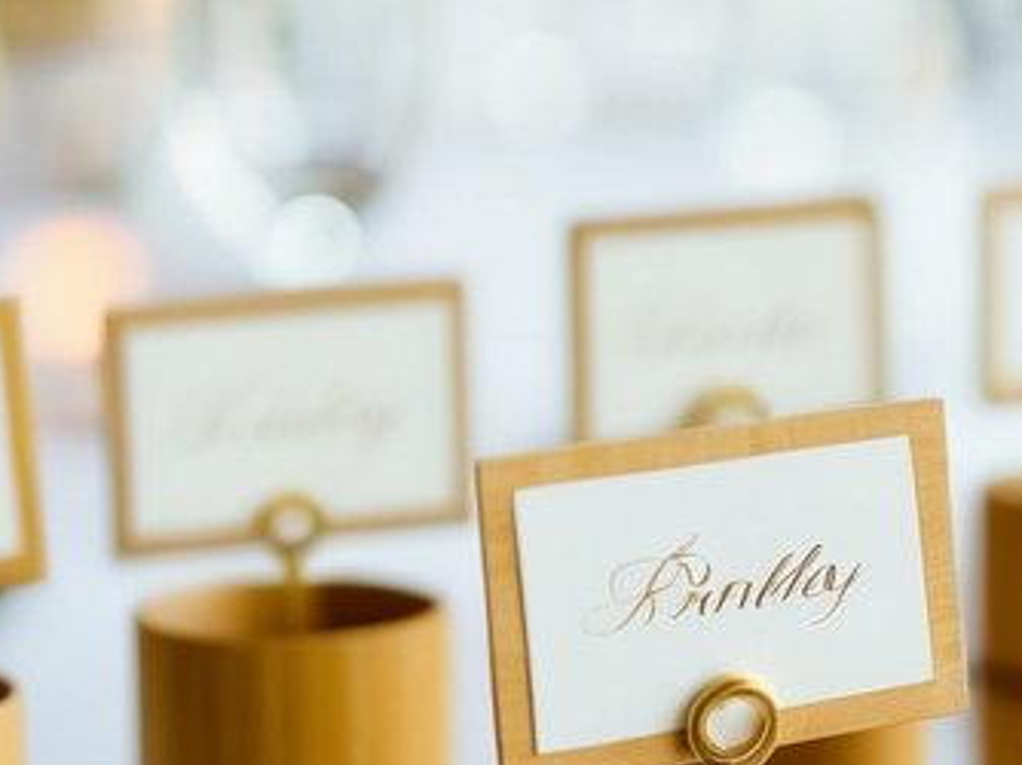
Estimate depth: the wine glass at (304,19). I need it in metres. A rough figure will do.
The z-distance from the camera to the wine glass at (304,19) is 1.03 m.
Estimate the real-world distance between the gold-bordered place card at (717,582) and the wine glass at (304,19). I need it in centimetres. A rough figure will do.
The gold-bordered place card at (717,582) and the wine glass at (304,19) sit about 48 cm from each other.
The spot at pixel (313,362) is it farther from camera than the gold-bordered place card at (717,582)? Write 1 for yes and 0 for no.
1
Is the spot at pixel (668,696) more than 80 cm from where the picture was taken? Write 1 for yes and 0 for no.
0
